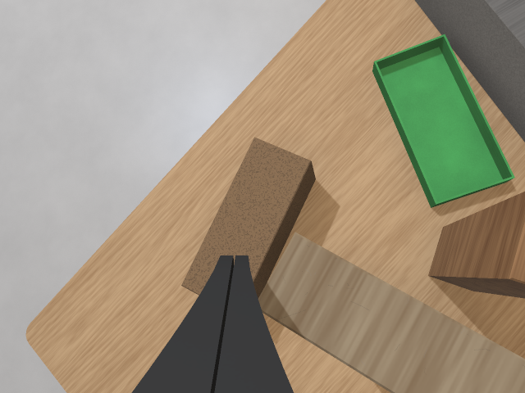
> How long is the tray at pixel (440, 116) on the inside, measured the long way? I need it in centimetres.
12.7
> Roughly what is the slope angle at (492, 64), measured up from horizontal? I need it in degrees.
90
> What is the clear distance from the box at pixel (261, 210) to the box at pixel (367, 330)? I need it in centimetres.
2.9
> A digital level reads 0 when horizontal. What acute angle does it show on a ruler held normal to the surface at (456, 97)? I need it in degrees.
90
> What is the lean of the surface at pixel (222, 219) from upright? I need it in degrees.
90
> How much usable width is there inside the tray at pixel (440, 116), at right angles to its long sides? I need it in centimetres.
5.7
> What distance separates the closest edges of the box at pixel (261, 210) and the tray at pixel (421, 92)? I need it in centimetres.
7.9
